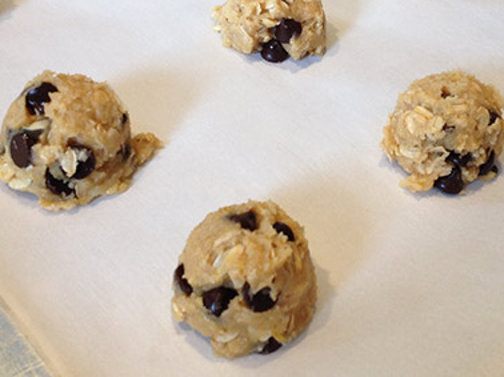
How wide must the gripper open to fit around the cookie dough ball at x=70, y=141?
[A] 4.1 centimeters
[B] 2.1 centimeters
[C] 0.5 centimeters
[D] 1.1 centimeters
A

